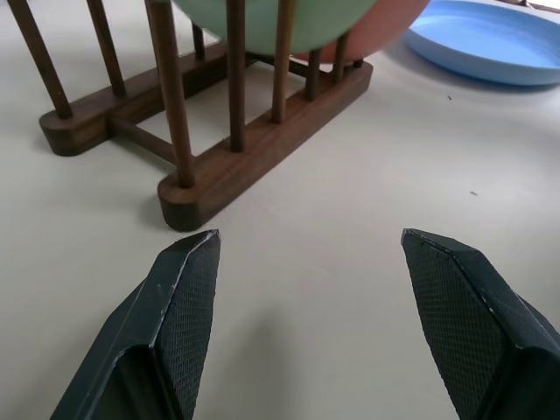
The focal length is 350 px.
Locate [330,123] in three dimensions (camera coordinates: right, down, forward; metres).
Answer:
(0.037, -0.066, 0.258)

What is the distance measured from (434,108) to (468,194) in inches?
4.20

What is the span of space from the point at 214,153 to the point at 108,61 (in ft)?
0.329

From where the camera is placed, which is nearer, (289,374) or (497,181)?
(289,374)

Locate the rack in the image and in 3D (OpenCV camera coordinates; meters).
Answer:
(237, 167), at (-0.023, -0.024, 0.189)

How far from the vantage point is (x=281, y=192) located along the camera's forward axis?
202mm

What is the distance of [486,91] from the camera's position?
1.038 ft

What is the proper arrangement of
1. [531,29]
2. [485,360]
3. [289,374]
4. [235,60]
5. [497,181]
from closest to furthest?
[485,360]
[289,374]
[235,60]
[497,181]
[531,29]

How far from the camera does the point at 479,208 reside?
0.204 m

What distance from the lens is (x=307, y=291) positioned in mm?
153

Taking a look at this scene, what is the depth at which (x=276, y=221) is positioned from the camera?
18.5 centimetres

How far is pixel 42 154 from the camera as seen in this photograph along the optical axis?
20.8cm

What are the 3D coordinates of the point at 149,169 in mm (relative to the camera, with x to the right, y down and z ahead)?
(-79, -25, 207)

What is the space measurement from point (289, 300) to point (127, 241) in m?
0.084

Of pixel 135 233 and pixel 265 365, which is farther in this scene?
pixel 135 233

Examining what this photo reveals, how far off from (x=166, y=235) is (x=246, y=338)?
0.069 meters

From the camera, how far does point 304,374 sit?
12.5cm

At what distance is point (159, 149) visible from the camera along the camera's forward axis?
194 mm
